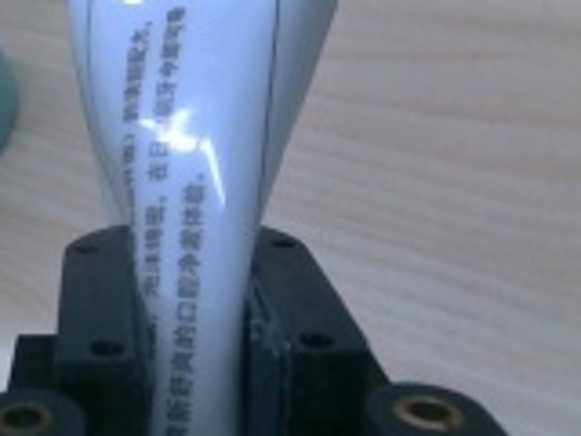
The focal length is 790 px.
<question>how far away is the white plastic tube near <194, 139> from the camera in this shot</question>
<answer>approx. 8.8 cm</answer>
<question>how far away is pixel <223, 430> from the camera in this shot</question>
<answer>approx. 8.8 cm</answer>
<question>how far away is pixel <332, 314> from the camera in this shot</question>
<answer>approx. 8.6 cm</answer>
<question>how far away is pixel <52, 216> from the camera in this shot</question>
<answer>approx. 22.9 cm</answer>
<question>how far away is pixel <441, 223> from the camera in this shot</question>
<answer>approx. 21.4 cm</answer>
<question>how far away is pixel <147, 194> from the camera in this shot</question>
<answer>approx. 8.8 cm</answer>
